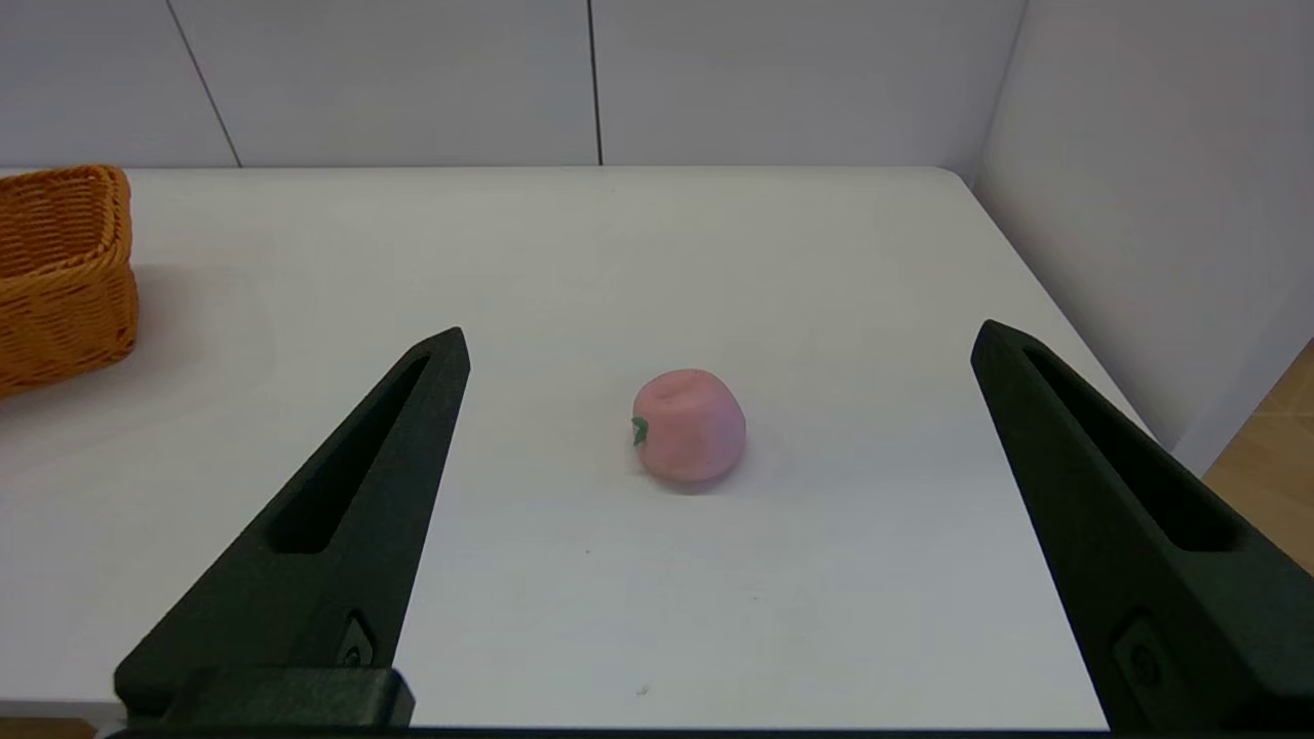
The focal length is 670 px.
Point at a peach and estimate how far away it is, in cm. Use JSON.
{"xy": [689, 425], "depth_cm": 32.7}
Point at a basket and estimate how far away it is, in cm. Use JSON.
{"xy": [63, 273], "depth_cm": 40.7}
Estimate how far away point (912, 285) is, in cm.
49.6
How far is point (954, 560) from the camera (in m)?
0.31
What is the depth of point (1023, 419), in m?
0.11
